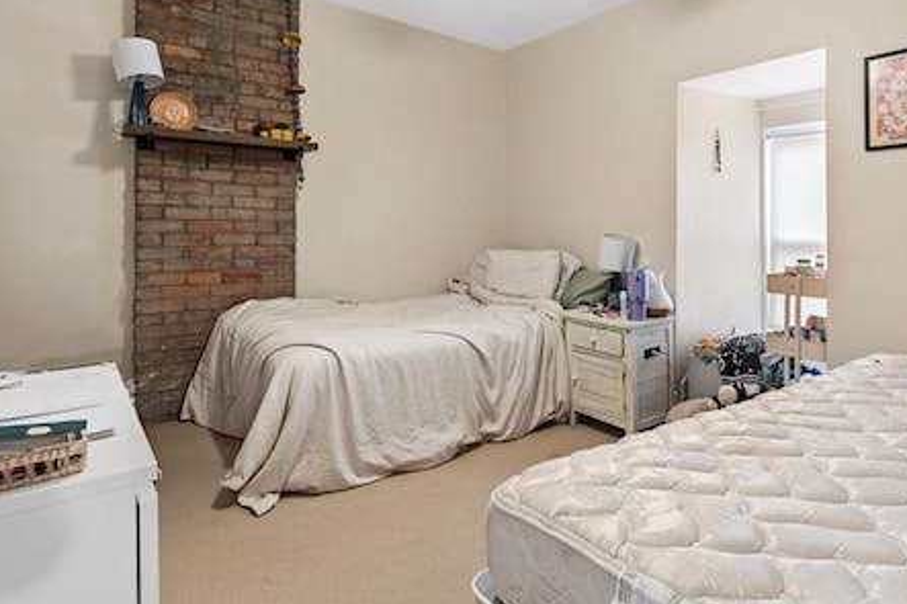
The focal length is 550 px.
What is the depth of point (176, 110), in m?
3.06
